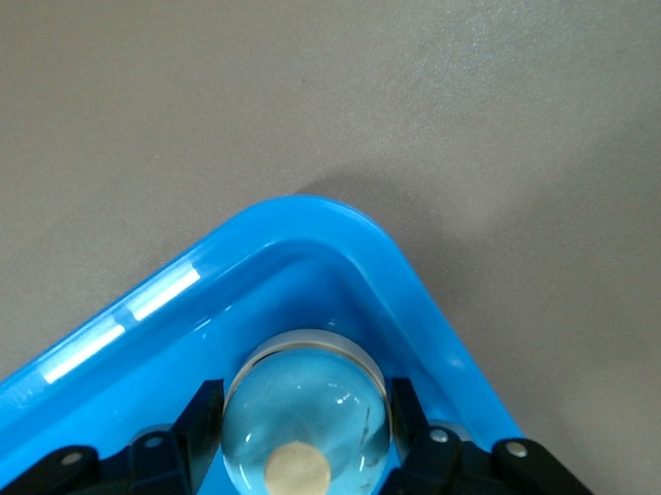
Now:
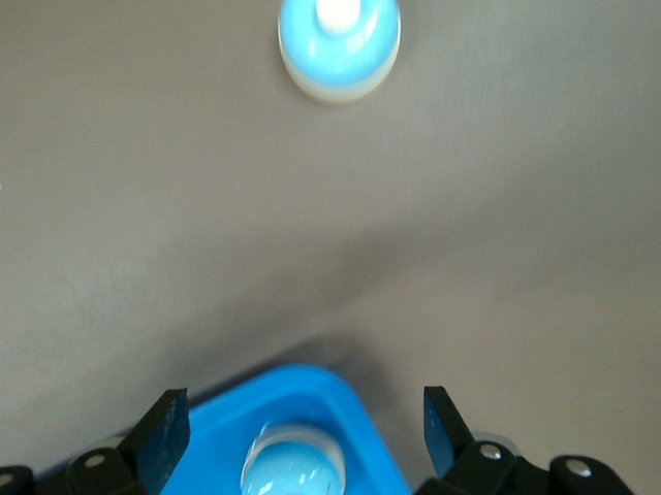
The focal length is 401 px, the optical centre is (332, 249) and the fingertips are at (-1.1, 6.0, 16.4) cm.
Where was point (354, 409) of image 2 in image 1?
[400, 273]
